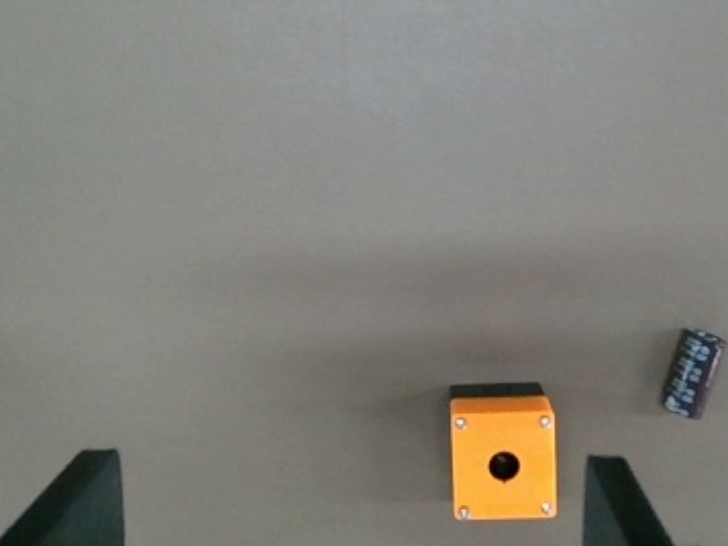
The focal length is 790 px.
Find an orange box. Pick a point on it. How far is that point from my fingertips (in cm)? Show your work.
Where the fingertips would meet: at (361, 475), depth ≈ 16.4 cm
Orange box: at (504, 424), depth ≈ 55.1 cm
Forward = object depth − fingertip depth = 55.1 − 16.4 = 38.7 cm
Right of the fingertips ≈ 7.5 cm
Down from the fingertips ≈ 10.6 cm
Distance = √(forward² + right² + down²) = √(38.7² + 7.5² + 10.6²) = 40.8 cm
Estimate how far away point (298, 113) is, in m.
0.59
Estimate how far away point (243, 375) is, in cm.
61.2
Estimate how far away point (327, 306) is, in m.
0.61
